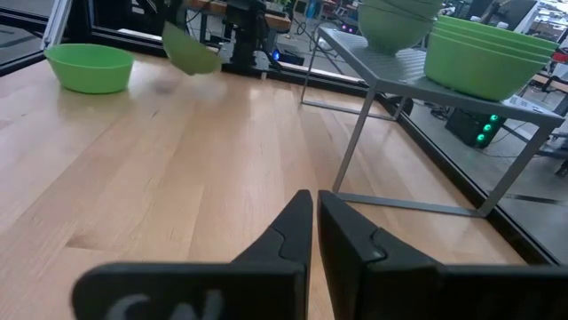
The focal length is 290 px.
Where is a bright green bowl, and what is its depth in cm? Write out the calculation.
Position in the image: (389, 39)
Opposite edges: (359, 25), (419, 40)
Span in the image = √((419 − 359)² + (40 − 25)²) = 62 px
True span ≈ 9.4 cm
Depth = focal length × true span ÷ span in the image = 290 × 9.4 ÷ 62 = 44.0 cm
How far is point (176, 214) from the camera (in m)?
0.295
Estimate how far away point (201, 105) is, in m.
0.531
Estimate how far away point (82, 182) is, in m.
0.302
